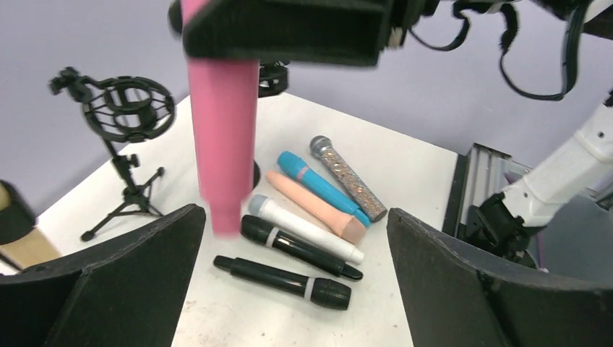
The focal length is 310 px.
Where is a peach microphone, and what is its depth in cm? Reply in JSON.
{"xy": [343, 223], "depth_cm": 57.1}
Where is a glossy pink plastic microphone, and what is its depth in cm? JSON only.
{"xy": [224, 81], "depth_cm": 13.2}
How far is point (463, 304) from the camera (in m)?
0.08
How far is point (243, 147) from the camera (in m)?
0.16
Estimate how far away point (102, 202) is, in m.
0.61
